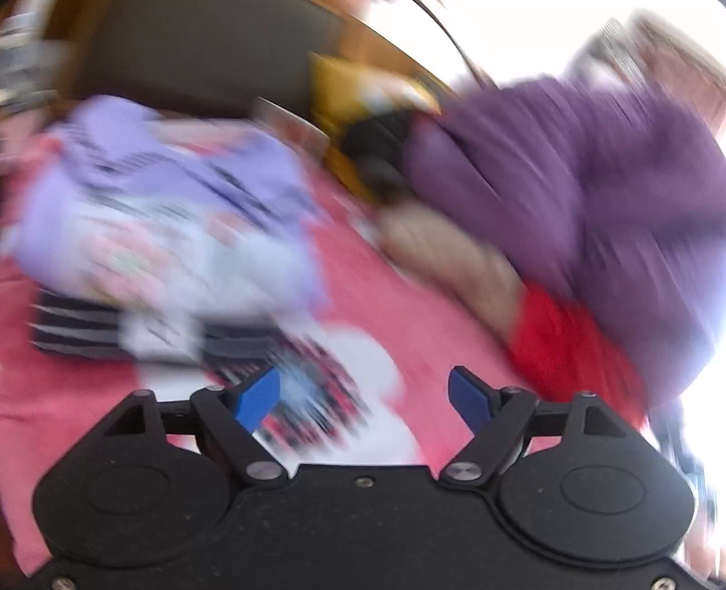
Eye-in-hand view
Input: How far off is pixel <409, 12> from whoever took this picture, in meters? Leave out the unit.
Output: 0.740
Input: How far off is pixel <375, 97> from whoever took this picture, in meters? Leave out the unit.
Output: 0.683
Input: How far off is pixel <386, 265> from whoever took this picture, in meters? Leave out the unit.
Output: 0.540
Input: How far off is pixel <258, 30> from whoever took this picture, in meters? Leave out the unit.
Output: 0.508
